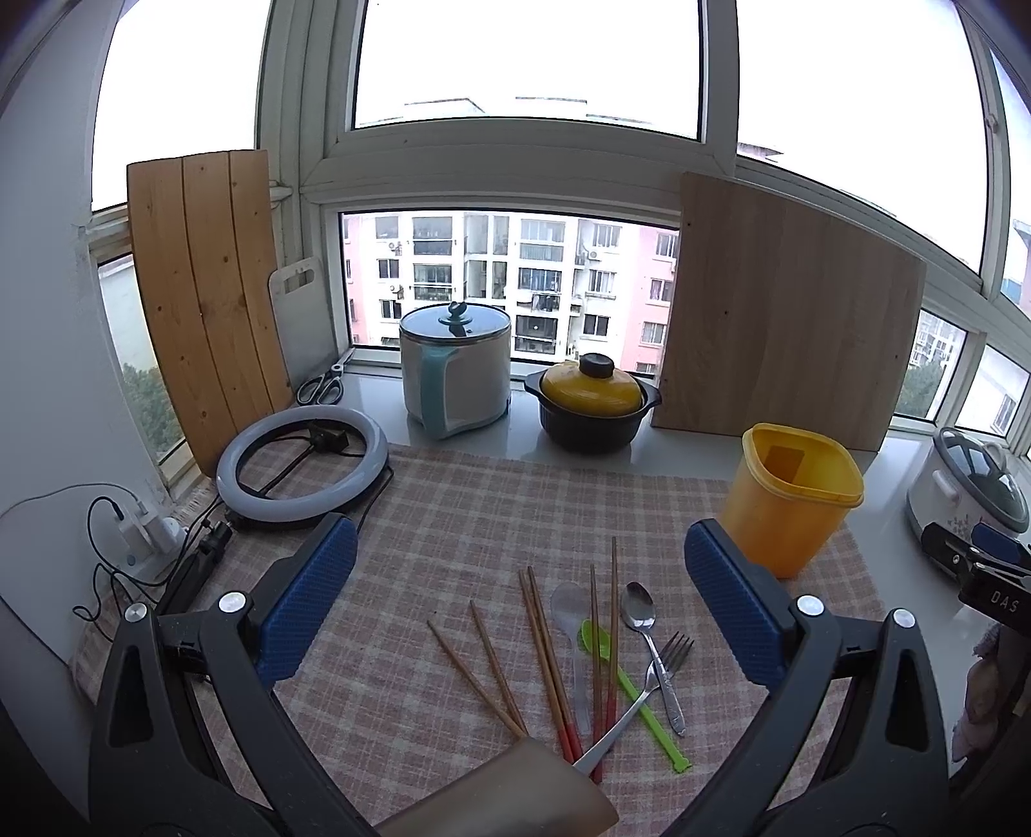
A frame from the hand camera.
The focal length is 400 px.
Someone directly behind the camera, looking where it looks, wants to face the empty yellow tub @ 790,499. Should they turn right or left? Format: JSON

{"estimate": "right"}

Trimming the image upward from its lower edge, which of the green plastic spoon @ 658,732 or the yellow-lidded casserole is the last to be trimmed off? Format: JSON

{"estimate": "the yellow-lidded casserole"}

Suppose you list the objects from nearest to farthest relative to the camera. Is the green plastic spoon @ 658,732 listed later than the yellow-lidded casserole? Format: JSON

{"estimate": "no"}

